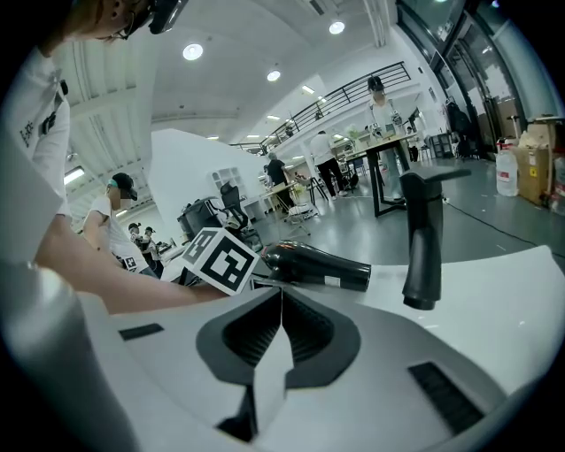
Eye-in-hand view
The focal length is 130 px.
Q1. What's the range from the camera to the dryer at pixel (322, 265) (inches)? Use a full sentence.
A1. In camera coordinates, the dryer at pixel (322, 265) has a depth of 8.8 in.

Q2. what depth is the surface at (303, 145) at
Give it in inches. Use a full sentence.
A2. The surface at (303, 145) has a depth from the camera of 210.6 in.

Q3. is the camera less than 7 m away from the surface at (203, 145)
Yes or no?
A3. yes

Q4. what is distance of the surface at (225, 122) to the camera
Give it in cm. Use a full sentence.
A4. In camera coordinates, the surface at (225, 122) has a depth of 571.9 cm.

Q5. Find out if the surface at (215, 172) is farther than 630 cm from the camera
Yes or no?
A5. no

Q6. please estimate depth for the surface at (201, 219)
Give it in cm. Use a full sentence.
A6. In camera coordinates, the surface at (201, 219) has a depth of 217.9 cm.

